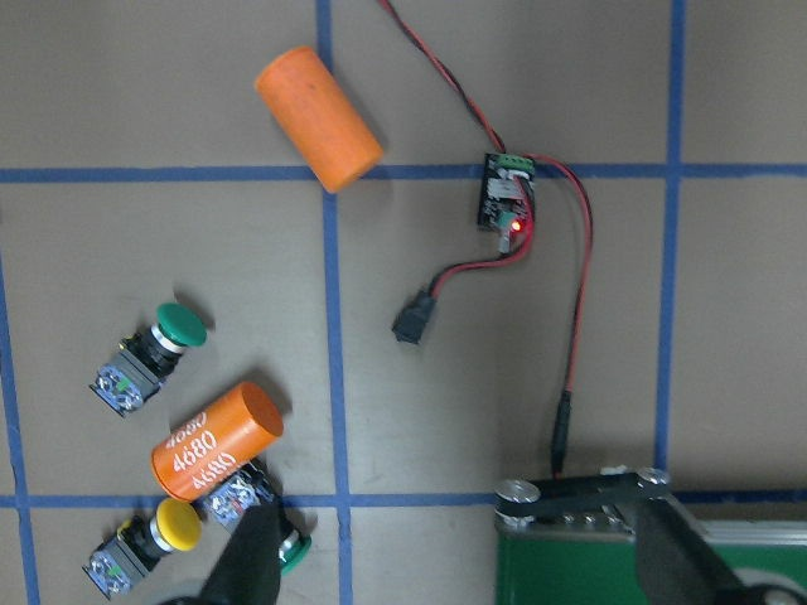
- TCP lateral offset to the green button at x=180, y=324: left: 6.6 in
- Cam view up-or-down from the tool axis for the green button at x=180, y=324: up
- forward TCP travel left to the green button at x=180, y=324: 9.3 in
